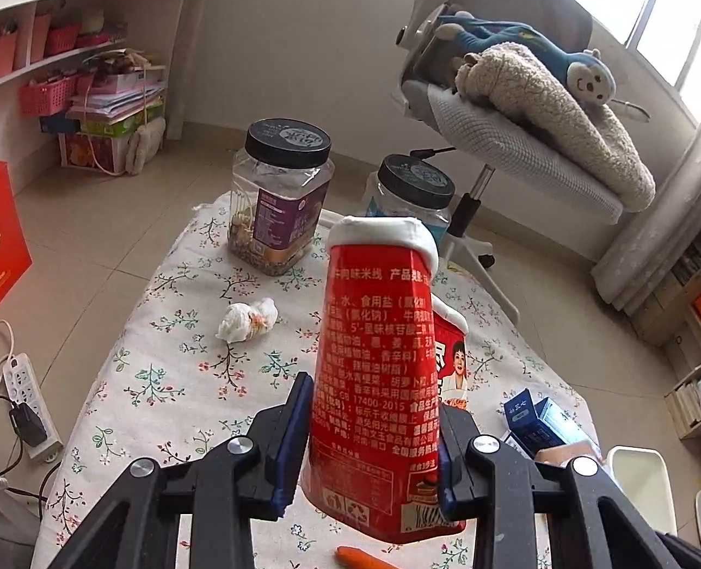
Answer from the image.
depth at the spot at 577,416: 38 cm.
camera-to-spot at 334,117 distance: 112 cm.
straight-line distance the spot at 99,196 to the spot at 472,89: 103 cm.
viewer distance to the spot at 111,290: 60 cm.
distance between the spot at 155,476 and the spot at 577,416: 51 cm.
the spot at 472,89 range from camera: 43 cm.
